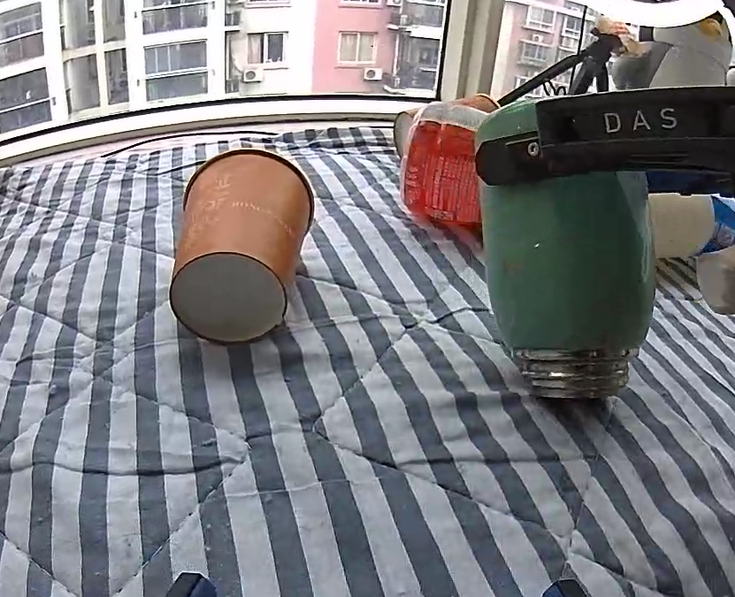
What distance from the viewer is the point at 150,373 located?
9.00 inches

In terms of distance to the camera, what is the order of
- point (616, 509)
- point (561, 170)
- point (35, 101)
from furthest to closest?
point (35, 101) > point (616, 509) > point (561, 170)

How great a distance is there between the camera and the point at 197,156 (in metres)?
0.482

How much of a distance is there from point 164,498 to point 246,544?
0.036 metres

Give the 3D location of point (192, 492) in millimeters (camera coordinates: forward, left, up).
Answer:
(176, 62, -66)

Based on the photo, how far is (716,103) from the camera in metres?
0.119

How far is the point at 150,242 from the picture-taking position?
0.341 m

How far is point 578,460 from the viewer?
20.1 centimetres

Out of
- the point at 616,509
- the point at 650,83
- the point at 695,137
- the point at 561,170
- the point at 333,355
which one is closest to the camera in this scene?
the point at 695,137

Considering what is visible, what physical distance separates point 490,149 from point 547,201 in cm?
3.4

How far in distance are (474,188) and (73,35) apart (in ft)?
1.834

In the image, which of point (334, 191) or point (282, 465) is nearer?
point (282, 465)

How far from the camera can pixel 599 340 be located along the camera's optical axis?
20.2 cm

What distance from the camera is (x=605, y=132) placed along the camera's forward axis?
138 millimetres

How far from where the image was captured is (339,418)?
21.1 centimetres

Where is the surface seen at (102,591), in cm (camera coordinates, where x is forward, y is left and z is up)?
(13.9, 8.6, -8.7)

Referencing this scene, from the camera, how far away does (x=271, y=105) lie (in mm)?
672

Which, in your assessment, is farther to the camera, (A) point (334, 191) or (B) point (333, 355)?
(A) point (334, 191)

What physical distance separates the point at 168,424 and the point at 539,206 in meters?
0.166

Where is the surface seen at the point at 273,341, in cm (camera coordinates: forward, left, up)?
(25.0, 4.3, -1.9)

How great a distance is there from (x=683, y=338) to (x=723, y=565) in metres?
0.165

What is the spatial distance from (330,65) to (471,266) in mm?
476

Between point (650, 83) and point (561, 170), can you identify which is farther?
point (650, 83)
